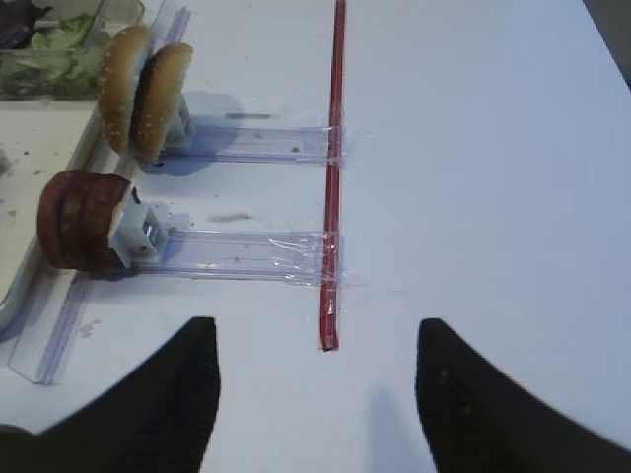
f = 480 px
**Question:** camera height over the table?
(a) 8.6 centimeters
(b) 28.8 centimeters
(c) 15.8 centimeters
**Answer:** b

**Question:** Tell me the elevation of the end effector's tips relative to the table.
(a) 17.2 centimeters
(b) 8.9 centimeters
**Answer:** a

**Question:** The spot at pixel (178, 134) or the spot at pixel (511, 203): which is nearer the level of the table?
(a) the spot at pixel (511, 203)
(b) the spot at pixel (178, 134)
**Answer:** a

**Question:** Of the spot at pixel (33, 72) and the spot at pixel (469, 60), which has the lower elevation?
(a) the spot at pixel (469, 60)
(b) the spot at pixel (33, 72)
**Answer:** a

